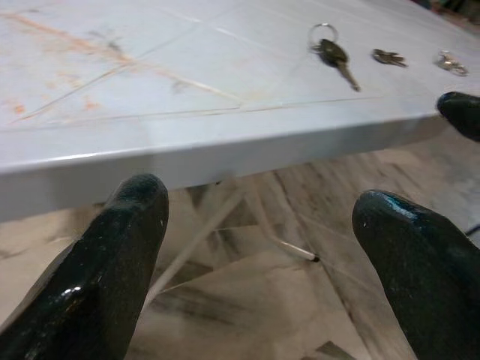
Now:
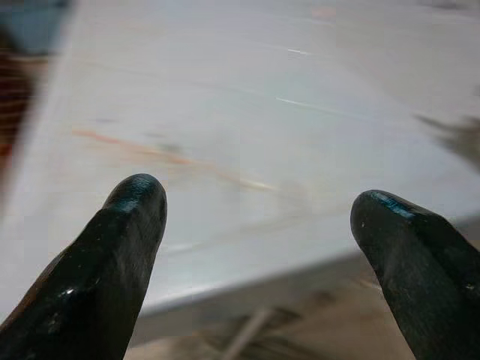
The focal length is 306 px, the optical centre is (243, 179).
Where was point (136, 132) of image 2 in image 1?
[72, 27]
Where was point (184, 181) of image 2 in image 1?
[127, 73]
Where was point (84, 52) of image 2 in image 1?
out of view
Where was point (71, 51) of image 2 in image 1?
out of view
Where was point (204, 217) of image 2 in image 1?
[149, 101]
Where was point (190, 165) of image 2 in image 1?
[133, 61]
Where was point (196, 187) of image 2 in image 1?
[139, 79]
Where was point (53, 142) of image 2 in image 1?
out of view
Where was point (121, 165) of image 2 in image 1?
[60, 51]
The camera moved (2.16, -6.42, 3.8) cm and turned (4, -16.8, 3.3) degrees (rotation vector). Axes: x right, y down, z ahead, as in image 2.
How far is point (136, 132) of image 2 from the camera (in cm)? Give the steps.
In image 1: (72, 27)
Lens distortion: small
Without the rotation = (72, 27) rotated by (-4, 16.8, -3.3) degrees = (172, 74)
Disparity in y = 74 − 132 = -58 px
Pixels from centre = 74 − 179 = -105 px
Depth = (focal length × move down − pixels from centre × move ahead) / disparity = (306 × (-6.42) − (-105) × 3.8) / (-58) = (-1964.52 − (-399)) / (-58) = -1565.52 / (-58) = 27.0 cm
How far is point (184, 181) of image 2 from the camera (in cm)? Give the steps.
In image 1: (127, 73)
Lens distortion: small
Without the rotation = (127, 73) rotated by (-4, 16.8, -3.3) degrees = (218, 106)
Disparity in y = 106 − 181 = -75 px
Pixels from centre = 106 − 179 = -73 px
Depth = (focal length × move down − pixels from centre × move ahead) / disparity = (306 × (-6.42) − (-73) × 3.8) / (-75) = (-1964.52 − (-277.4)) / (-75) = -1687.12 / (-75) = 22.5 cm
